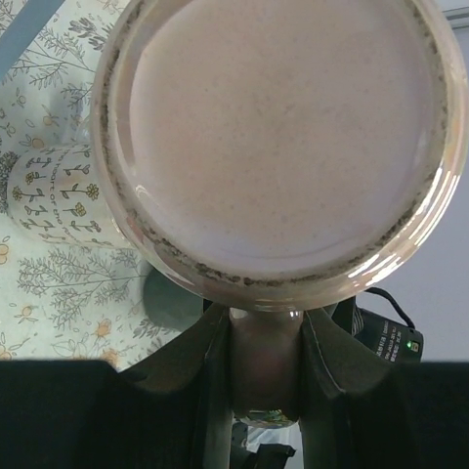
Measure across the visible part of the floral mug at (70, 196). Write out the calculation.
Physical span ≈ 7.6 cm
Endpoints: (70, 145), (70, 243)
Span in pixels = 243 - 145 = 98 px
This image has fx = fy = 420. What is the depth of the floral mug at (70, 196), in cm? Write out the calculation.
Distance = focal length × physical span / span in pixels = 420 × 7.6 / 98 = 32.6 cm
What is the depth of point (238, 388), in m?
0.106
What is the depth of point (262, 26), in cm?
8.4
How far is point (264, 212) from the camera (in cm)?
8.5
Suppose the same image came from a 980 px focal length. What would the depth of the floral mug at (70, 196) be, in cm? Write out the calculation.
Distance = focal length × physical span / span in pixels = 980 × 7.6 / 98 = 76.0 cm
